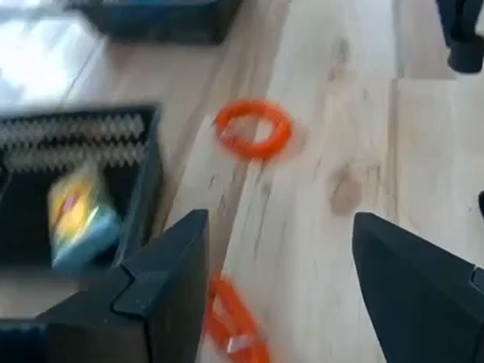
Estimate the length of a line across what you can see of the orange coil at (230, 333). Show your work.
Actual span ≈ 2.5 cm
Edges: (214, 344), (255, 319)
Apparent span = √((255 - 214)² + (344 - 319)²) = 48 px
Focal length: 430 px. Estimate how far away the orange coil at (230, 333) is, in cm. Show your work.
Depth = focal length · actual span / apparent span = 430 · 2.5 / 48 = 22.4 cm
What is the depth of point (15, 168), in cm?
32.2
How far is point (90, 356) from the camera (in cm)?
4.3
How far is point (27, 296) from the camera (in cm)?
26.6
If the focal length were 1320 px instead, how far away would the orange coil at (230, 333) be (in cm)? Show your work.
Depth = focal length · actual span / apparent span = 1320 · 2.5 / 48 = 68.8 cm
